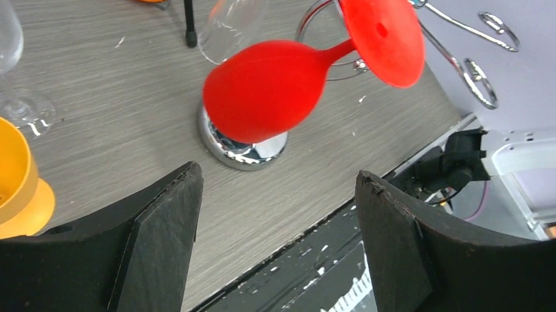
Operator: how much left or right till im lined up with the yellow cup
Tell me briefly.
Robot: Estimate: 23.7 centimeters left.
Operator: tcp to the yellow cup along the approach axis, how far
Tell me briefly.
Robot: 6.8 centimeters more.
